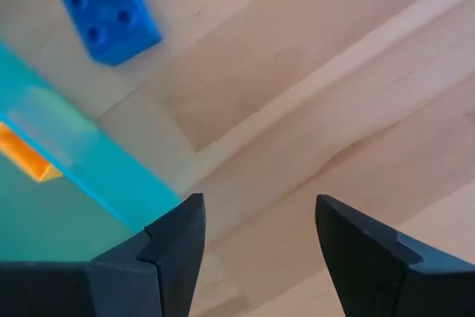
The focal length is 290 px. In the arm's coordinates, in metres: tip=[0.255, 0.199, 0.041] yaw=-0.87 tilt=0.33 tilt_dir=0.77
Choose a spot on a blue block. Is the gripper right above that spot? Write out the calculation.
Blue block: pixel (119, 32)
Spot straight below the gripper: (254, 194)
Offset right in the image ~ -0.063 m
Offset up in the image ~ 0.078 m
Image right, in the arm's axes = (cos(yaw), sin(yaw)) = (cos(-0.87), sin(-0.87)) = (0.645, -0.764)
Image up, in the arm's axes = (-sin(yaw), cos(yaw)) = (0.764, 0.645)
Move = offset right * image right + offset up * image up = -0.063 * (0.645, -0.764) + 0.078 * (0.764, 0.645) = (0.019, 0.098) m
Target = tip + move = (0.255, 0.199) + (0.019, 0.098) = (0.274, 0.297) m
Distance to move = sqrt(0.019**2 + 0.098**2) = 0.100 m
Lined up (within 0.02 m)? 0.100 >= 0.02, so no
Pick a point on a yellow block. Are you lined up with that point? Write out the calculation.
Yellow block: pixel (3, 139)
Spot straight below the gripper: (254, 194)
Offset right in the image ~ -0.132 m
Offset up in the image ~ 0.030 m
Image right, in the arm's axes = (cos(yaw), sin(yaw)) = (cos(-0.87), sin(-0.87)) = (0.645, -0.764)
Image up, in the arm's axes = (-sin(yaw), cos(yaw)) = (0.764, 0.645)
Move = offset right * image right + offset up * image up = -0.132 * (0.645, -0.764) + 0.030 * (0.764, 0.645) = (-0.062, 0.120) m
Target = tip + move = (0.255, 0.199) + (-0.062, 0.120) = (0.193, 0.319) m
Distance to move = sqrt((-0.062)**2 + 0.120**2) = 0.135 m
Lined up (within 0.02 m)? 0.135 >= 0.02, so no
